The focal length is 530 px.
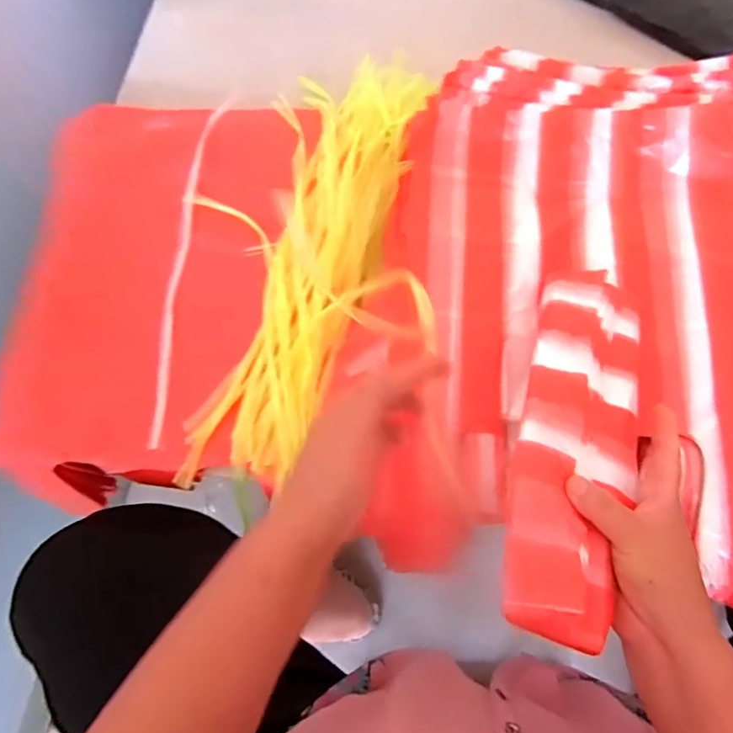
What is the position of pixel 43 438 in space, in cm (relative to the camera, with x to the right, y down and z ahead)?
(-31.3, 7.1, 54.6)

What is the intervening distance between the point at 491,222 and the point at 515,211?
0.090 ft

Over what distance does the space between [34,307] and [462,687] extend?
0.546 metres

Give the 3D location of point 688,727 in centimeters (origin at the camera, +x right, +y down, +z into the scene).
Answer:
(19.7, 22.0, 29.3)

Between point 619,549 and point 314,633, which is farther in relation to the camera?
point 314,633

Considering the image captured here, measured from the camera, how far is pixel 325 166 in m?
0.608

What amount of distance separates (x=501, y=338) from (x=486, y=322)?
21 mm

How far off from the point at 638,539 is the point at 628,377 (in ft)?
0.467

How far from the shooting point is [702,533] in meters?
0.410

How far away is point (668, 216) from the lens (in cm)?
50.5

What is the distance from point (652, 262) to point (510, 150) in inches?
7.13

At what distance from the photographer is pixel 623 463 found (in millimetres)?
359

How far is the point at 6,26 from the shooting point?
2.330 feet

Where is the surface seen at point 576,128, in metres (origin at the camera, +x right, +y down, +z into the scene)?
(0.216, -0.242, 0.528)

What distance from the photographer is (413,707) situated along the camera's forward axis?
378mm

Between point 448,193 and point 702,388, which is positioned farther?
point 448,193

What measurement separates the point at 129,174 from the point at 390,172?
0.309m

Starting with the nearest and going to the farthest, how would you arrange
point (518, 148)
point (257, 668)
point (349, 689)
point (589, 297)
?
1. point (257, 668)
2. point (589, 297)
3. point (349, 689)
4. point (518, 148)

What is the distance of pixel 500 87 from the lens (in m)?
0.544

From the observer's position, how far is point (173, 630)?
1.049ft

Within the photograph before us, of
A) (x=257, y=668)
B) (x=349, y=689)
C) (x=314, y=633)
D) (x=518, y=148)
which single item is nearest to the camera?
(x=257, y=668)

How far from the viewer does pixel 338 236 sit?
1.886 feet

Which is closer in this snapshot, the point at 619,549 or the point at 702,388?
the point at 619,549
